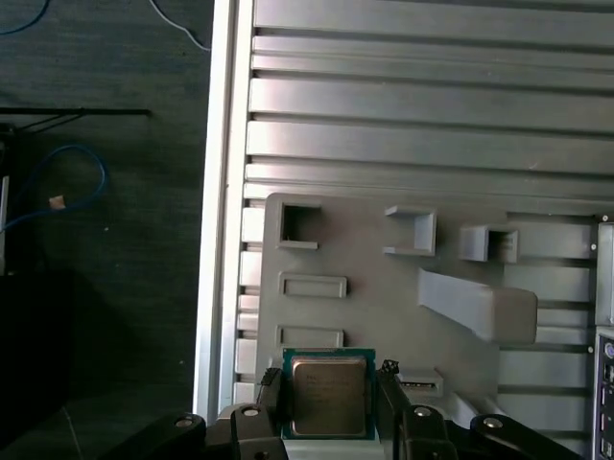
### quick check: point (113, 170) or the cpu at pixel (328, 391) closer to cam?
The cpu at pixel (328, 391)

### Is point (241, 205) nearer to the point the photo was taken from than point (94, 438)?
Yep

### Is point (566, 309) nearer the camera than point (521, 290), or is it the reverse?
Point (521, 290)

### How much distance separates the camera from point (198, 391)? [cm] A rough figure will do.
Around 35cm

### Could you tell me how far apart point (331, 162) and the cpu at pixel (328, 391) really are? [cm] A rough figure will do.
Around 24cm

### Measure point (521, 290) to the grey fixture plate at pixel (384, 317), straight line. [cm] A rough figure will do.
Around 15cm

### What depth would a depth sensor at the camera report for the grey fixture plate at pixel (384, 317)? [cm] A rough figure will do.
Around 34cm

### what's the real distance point (94, 438) to point (198, 391)
[cm] A rough figure will do.
Around 113cm

